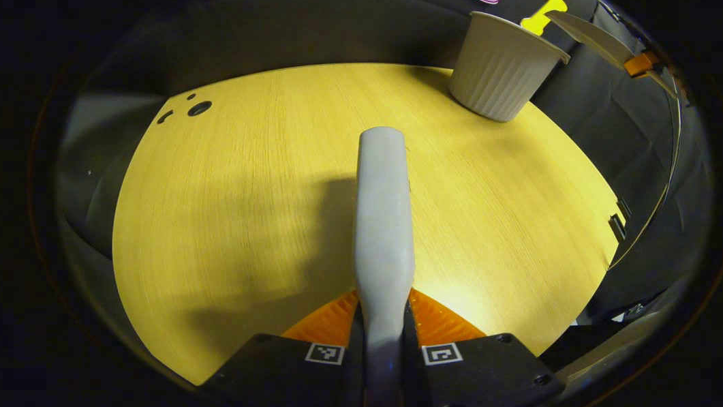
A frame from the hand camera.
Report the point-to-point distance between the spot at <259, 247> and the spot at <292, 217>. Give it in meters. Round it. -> About 0.05 metres
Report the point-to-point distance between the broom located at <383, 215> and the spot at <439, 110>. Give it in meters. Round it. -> About 0.29 metres
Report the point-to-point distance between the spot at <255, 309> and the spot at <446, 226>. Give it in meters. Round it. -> About 0.20 metres
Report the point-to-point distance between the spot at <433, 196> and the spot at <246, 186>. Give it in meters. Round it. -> About 0.20 metres
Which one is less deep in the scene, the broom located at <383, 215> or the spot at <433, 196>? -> The broom located at <383, 215>
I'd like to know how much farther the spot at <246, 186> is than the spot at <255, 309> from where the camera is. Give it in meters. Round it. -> About 0.06 metres
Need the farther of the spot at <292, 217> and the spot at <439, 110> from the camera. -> The spot at <439, 110>
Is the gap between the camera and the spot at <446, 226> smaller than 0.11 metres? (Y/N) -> N
